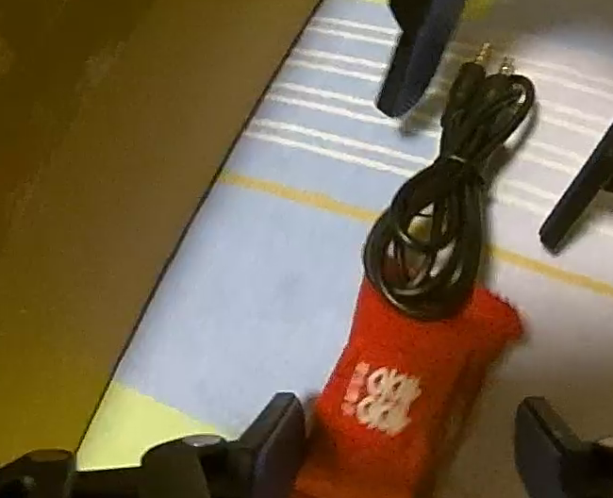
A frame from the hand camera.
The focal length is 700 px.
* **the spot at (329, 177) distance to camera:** 20.1 cm
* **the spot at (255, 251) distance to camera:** 19.8 cm
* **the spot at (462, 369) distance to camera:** 15.4 cm
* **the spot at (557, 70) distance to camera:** 19.5 cm
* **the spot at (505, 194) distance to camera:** 18.4 cm
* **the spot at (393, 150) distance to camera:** 19.9 cm
